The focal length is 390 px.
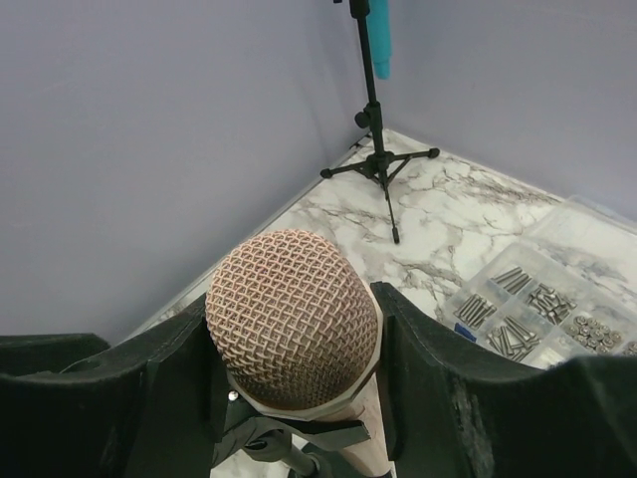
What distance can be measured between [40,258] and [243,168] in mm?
289

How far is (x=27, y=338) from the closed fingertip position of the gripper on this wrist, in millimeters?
147

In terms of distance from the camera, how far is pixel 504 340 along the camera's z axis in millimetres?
442

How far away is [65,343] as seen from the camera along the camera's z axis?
0.631ft

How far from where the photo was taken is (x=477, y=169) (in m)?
0.616

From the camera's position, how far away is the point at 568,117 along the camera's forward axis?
18.68 inches

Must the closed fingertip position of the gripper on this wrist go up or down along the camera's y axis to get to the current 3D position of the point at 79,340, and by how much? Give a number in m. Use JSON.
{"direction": "down", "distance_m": 0.031}

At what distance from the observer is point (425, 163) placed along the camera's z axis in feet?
2.124

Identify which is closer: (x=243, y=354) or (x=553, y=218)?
(x=243, y=354)

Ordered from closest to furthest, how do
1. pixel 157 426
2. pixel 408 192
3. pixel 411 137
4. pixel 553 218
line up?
pixel 157 426, pixel 553 218, pixel 408 192, pixel 411 137

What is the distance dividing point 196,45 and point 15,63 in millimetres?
185

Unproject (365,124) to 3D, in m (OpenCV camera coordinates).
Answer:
(0.059, -0.153, 0.516)

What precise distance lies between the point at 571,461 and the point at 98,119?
1.648 ft

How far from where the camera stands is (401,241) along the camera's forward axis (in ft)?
1.845

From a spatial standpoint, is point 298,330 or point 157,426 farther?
point 298,330

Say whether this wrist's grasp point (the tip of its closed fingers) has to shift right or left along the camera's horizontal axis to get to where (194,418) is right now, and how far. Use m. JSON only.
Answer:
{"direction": "left", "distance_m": 0.025}

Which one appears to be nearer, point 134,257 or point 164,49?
point 164,49

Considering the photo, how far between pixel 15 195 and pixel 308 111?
1.358 ft

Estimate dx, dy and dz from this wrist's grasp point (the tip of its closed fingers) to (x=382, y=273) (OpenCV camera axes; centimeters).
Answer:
(9.0, 2.5, 38.9)

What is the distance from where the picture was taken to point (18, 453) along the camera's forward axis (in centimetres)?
4.6

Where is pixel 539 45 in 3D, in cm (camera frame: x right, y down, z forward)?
(25.2, -22.5, 44.4)

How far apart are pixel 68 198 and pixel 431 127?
0.541 meters

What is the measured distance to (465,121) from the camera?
0.598 metres

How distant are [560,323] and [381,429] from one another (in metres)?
0.371

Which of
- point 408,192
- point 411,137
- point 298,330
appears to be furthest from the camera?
point 411,137

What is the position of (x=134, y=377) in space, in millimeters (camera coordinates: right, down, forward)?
(-32, 24, 67)

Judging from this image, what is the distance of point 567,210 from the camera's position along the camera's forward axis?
1.742 ft
